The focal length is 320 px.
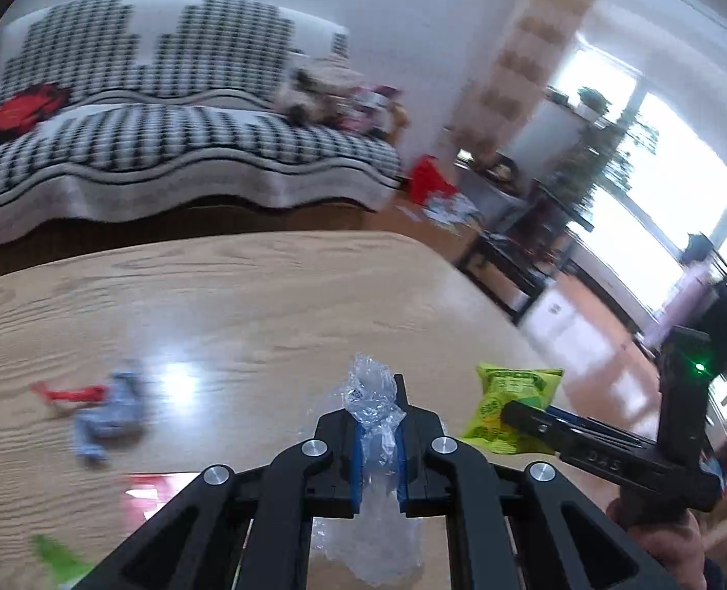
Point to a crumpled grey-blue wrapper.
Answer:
(111,412)

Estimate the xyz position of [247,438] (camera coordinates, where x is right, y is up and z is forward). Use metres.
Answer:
(-0.102, -0.123, 0.239)

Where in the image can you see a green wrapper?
(60, 561)

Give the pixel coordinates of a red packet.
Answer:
(152, 494)

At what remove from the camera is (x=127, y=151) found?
0.52 meters

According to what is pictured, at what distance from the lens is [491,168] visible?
7.981 feet

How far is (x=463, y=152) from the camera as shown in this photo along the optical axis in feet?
7.85

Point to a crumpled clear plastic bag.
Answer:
(373,412)

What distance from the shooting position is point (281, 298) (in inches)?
15.00

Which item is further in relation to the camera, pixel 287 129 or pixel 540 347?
pixel 540 347

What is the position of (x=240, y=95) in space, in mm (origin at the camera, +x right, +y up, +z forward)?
(-472, 763, 958)

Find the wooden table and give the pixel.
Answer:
(270, 293)

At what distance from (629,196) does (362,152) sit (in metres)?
3.09

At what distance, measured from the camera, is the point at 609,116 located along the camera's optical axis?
1794 mm

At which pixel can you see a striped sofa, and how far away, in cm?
(168, 129), 59.5 cm

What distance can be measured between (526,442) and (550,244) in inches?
66.94

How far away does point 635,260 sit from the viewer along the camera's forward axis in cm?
238.0

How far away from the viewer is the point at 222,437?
230 mm

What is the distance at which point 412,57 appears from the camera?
1447mm

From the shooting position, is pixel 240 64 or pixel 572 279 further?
pixel 572 279

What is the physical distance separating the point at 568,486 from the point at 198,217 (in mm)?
865

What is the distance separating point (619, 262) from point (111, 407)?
3763 mm

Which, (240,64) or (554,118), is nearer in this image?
(240,64)
